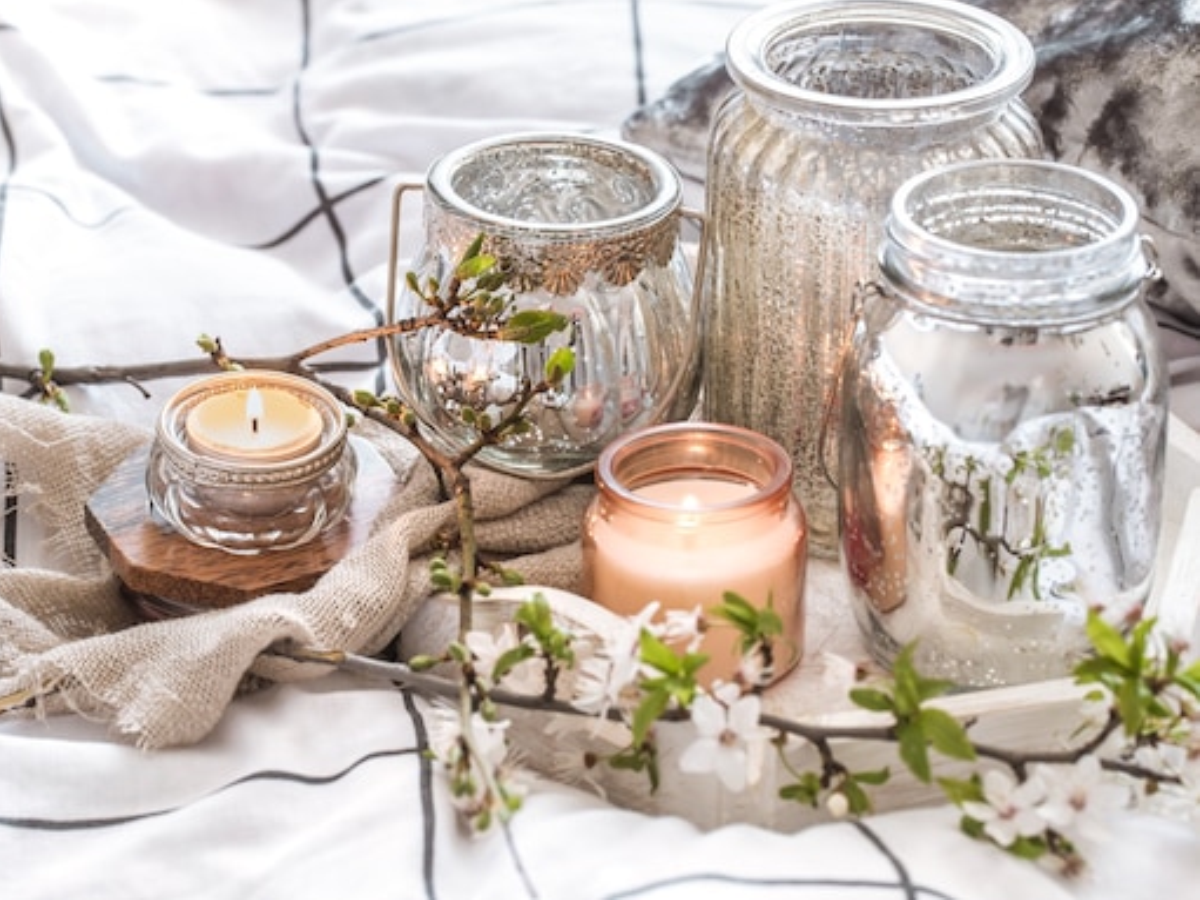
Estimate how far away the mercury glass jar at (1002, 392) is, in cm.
95.7
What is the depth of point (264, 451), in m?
1.037
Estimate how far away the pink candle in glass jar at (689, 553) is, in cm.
97.7
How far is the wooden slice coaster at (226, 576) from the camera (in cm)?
103.5
